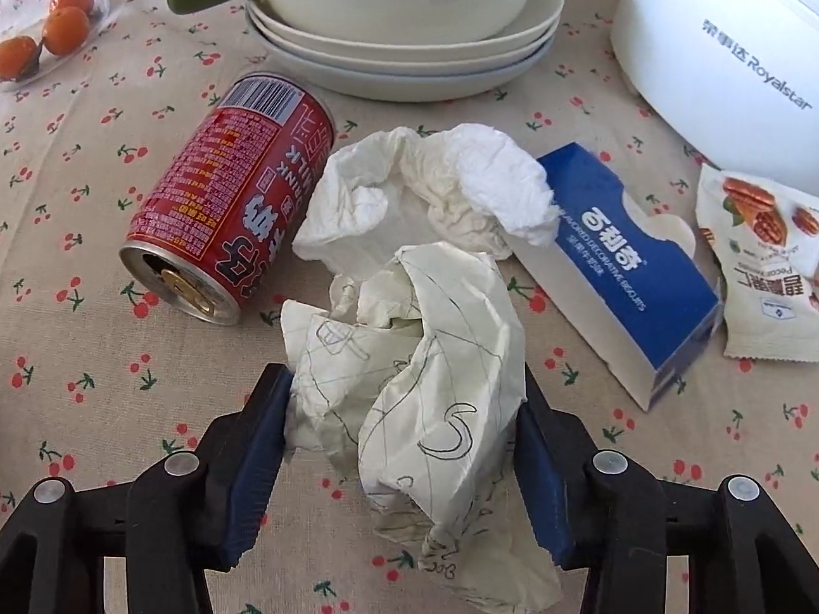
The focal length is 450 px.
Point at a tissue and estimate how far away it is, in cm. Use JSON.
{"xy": [462, 186], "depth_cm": 15.5}
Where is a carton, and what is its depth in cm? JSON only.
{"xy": [620, 274], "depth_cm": 14.0}
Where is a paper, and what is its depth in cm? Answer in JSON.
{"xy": [409, 392], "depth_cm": 8.6}
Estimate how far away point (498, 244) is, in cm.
16.6
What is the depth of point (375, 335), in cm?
9.8
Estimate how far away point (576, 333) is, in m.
0.15
